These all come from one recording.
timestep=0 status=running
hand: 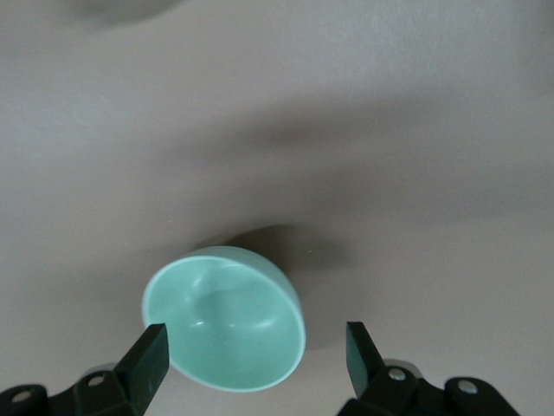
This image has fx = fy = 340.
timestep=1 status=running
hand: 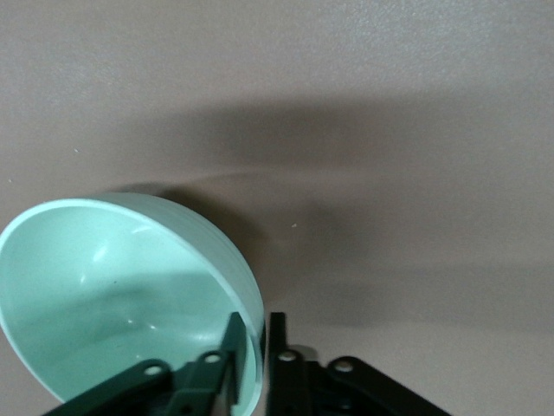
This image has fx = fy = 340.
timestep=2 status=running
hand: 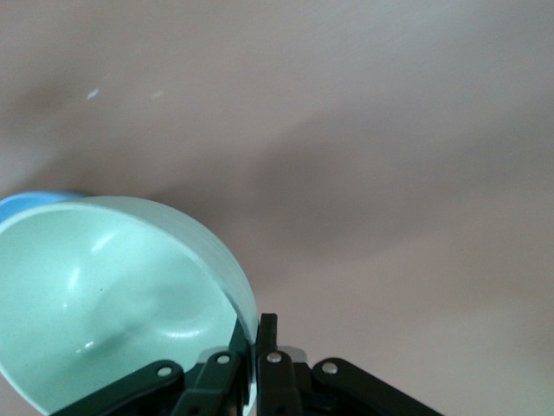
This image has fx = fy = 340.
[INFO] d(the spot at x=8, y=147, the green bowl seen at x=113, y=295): 22 cm
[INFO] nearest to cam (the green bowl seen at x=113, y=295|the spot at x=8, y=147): the green bowl seen at x=113, y=295
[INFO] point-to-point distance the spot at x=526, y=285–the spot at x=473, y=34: 22 cm
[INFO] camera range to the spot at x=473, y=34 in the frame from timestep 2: 25 cm
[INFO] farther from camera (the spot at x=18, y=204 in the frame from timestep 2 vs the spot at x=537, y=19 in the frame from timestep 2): the spot at x=18, y=204 in the frame from timestep 2
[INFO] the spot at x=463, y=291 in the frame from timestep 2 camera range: 31 cm
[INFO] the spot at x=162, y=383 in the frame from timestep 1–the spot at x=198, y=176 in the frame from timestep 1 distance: 10 cm
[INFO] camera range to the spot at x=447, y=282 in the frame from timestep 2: 31 cm
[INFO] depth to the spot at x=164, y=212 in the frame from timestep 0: 30 cm
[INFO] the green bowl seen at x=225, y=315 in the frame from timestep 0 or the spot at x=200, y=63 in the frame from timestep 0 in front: the spot at x=200, y=63 in the frame from timestep 0
